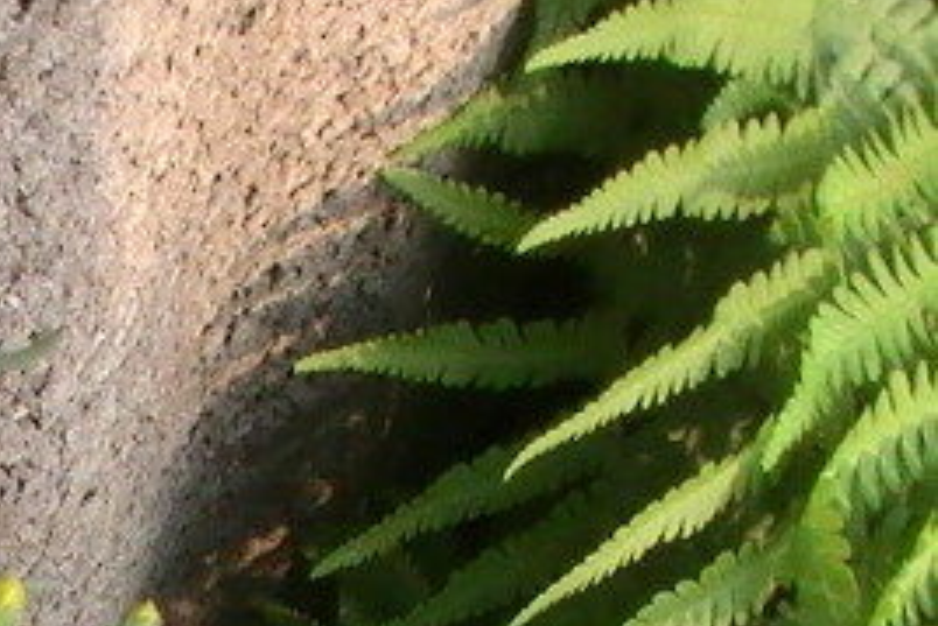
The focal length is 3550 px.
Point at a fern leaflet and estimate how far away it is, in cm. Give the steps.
Position in the image: (701, 351)
Endpoints: (509, 473), (831, 264)
Apparent size = √((831 − 509)² + (473 − 264)²) = 384 px
True size ≈ 3.9 cm
Depth = focal length × true size / apparent size = 3550 × 3.9 / 384 = 36.1 cm
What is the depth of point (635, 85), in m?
0.388
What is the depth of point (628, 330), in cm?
39.7
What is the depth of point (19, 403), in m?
0.378
